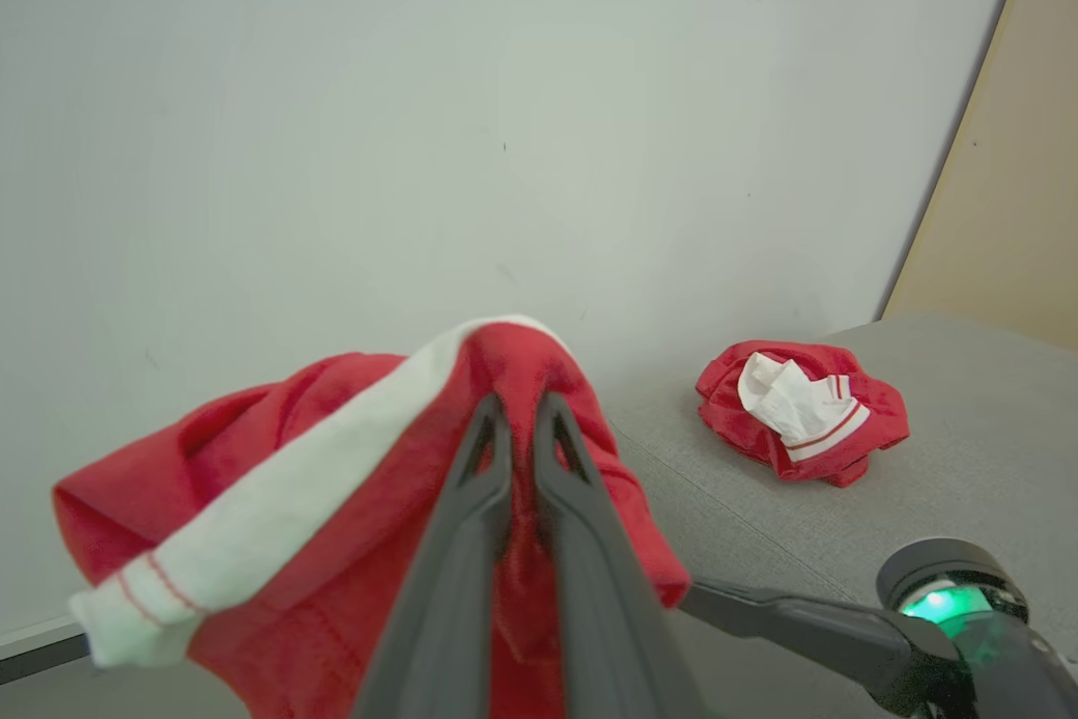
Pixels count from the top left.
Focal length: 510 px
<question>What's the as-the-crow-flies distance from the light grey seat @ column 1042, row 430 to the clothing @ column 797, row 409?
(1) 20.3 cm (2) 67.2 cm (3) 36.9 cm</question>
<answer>(3)</answer>
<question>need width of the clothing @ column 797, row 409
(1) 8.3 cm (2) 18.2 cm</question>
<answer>(2)</answer>
